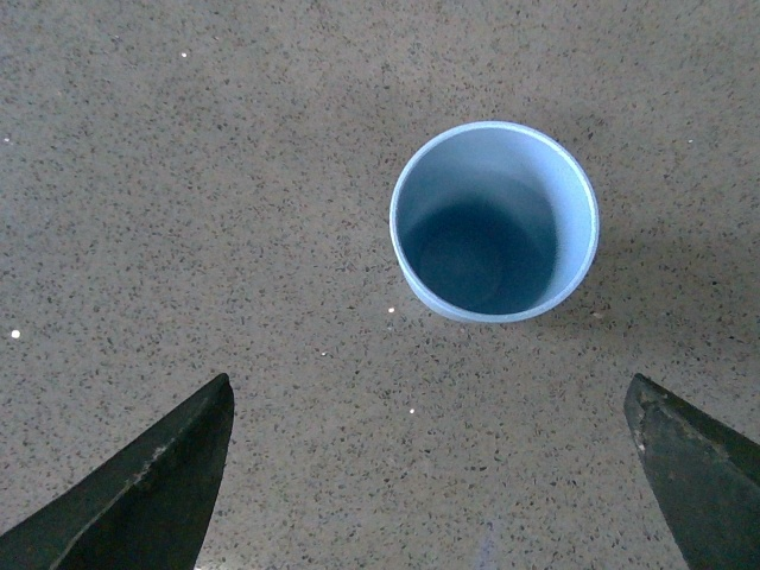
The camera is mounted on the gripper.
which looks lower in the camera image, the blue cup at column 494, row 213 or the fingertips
In the camera image, the fingertips appear lower than the blue cup at column 494, row 213.

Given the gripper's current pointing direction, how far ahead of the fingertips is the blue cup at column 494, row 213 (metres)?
0.162 m ahead.

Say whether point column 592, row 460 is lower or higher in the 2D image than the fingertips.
Point column 592, row 460 is lower in the 2D image.

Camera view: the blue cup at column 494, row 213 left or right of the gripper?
The answer is right.

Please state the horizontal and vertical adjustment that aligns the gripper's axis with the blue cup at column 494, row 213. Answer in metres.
You'd move 0.053 m to the right and 0.020 m down.

